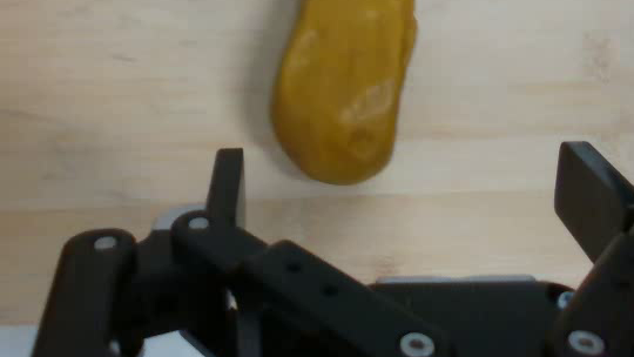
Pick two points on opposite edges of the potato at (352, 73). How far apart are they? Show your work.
Actual span ≈ 5.0 cm
Edge pixels: (281, 59), (403, 84)
Span in pixels = √((403 - 281)² + (84 - 59)²) = 125 px
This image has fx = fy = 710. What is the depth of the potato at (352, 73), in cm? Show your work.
Distance from the camera = focal length × actual span / span in pixels = 710 × 5.0 / 125 = 28.4 cm
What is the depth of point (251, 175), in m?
0.296
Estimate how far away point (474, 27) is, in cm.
32.3
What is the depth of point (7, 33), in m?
0.303
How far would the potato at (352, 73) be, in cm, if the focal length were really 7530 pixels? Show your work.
Distance from the camera = focal length × actual span / span in pixels = 7530 × 5.0 / 125 = 301.2 cm
